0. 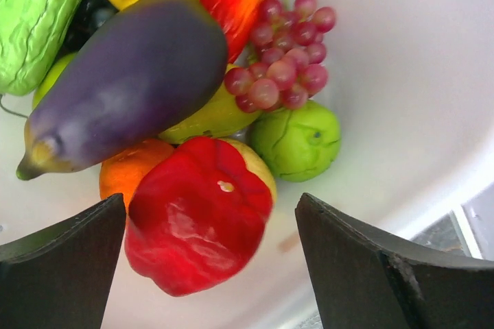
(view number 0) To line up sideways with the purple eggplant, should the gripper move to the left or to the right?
Left
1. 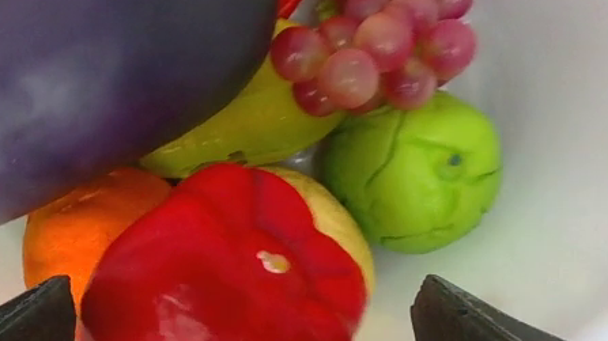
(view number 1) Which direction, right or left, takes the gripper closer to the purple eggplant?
Left
